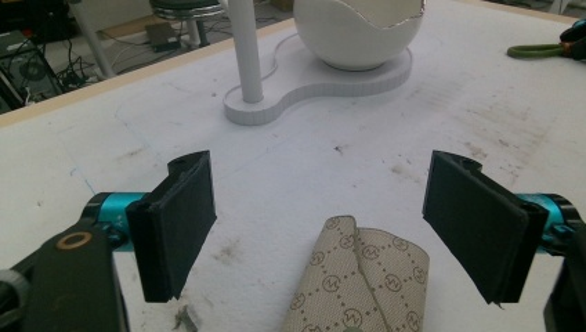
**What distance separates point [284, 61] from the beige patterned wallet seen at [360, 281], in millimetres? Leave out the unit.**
282

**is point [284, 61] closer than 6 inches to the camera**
nope

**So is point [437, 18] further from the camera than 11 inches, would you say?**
yep

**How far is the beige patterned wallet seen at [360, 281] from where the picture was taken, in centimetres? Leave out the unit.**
13.9

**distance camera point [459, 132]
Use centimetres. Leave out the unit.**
27.3

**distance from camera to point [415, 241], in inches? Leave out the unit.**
7.5

